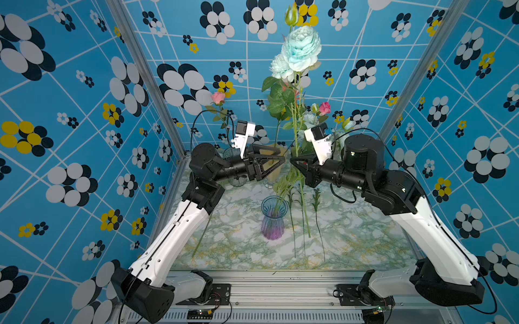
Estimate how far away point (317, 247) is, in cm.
87.3
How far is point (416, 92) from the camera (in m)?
0.92
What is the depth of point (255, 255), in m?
0.85
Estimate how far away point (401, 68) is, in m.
0.88
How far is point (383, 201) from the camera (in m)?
0.38
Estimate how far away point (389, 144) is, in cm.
111.4
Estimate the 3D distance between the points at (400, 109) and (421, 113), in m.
0.12
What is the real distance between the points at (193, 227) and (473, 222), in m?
0.89
